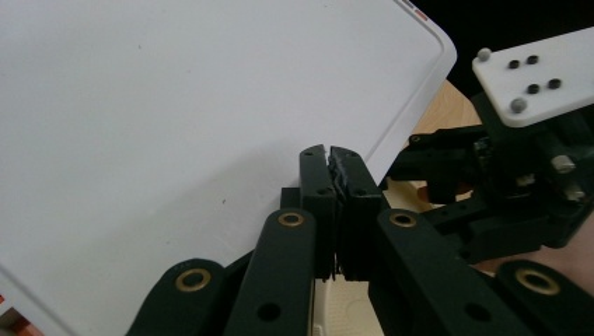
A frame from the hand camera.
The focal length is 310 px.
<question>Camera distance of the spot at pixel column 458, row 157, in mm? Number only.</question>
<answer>194</answer>
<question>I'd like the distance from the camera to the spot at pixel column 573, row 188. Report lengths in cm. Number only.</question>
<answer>14.2</answer>
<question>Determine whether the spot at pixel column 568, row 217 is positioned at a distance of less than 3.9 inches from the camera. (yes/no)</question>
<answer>No.</answer>
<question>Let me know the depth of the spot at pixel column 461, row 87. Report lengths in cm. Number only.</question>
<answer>51.0</answer>
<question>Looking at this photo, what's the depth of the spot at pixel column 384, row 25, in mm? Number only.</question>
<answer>182</answer>
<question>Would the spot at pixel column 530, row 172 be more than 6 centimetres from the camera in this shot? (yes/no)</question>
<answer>Yes.</answer>
